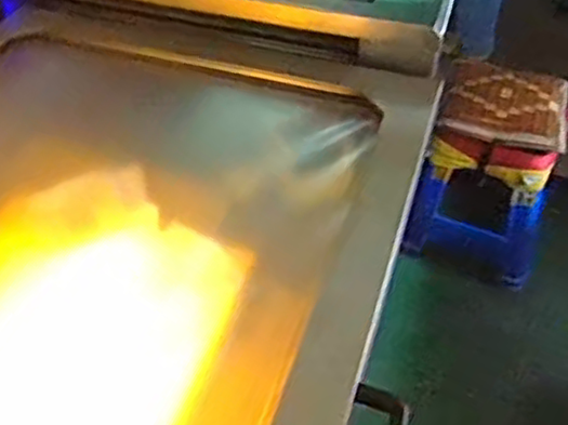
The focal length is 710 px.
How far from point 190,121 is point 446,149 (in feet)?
2.833

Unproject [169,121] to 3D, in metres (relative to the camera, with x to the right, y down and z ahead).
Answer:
(-0.208, -0.164, 1.265)

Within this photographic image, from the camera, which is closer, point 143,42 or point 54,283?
point 54,283

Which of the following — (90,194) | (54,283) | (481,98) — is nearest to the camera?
(54,283)

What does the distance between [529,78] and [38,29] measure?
4.214ft

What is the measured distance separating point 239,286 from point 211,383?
144 mm

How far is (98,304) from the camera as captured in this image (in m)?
1.047

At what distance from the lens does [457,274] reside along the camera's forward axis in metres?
2.201

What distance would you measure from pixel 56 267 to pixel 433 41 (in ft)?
2.344

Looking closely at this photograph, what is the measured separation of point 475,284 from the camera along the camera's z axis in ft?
7.346

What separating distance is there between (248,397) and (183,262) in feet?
0.697

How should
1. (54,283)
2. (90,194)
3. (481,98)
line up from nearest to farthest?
(54,283) → (90,194) → (481,98)

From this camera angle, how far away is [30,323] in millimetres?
1035

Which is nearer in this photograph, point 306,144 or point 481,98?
point 306,144

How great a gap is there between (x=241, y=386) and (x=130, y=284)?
21.5 centimetres

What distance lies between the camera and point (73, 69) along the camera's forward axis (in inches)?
52.04

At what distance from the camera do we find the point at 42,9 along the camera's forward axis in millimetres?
1331

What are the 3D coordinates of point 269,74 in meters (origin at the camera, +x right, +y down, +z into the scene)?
(-0.025, -0.243, 1.232)

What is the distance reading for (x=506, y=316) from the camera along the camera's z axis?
225.3 centimetres

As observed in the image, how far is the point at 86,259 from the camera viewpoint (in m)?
1.088

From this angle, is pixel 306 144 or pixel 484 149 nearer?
pixel 306 144

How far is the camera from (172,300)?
106.6cm

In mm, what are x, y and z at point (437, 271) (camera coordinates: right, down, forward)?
(431, 161, 2165)
